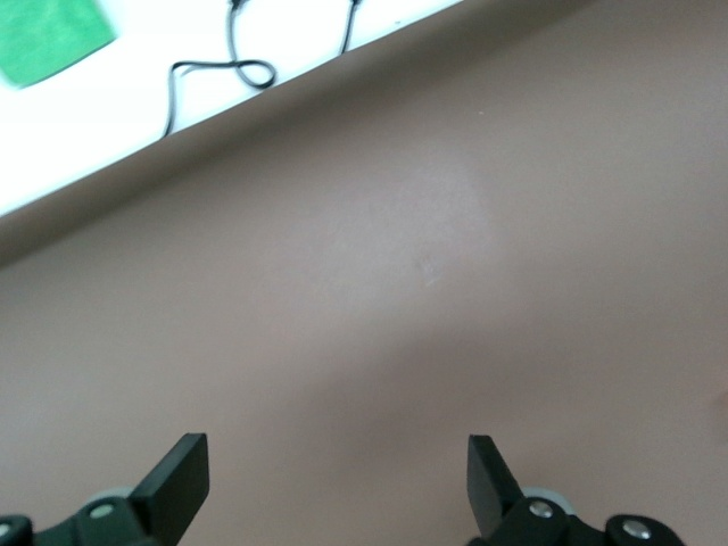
Less than 29cm between the lens and the spot at pixel (x=166, y=471)?
yes

Estimate depth: the spot at pixel (x=264, y=80).
53.2cm, roughly.

If you stretched a string from the spot at pixel (x=43, y=453) straight to the spot at pixel (x=418, y=58), how long would it be?
68.6cm

At what distance from the camera does the spot at pixel (x=35, y=90) appear?
53.9cm.

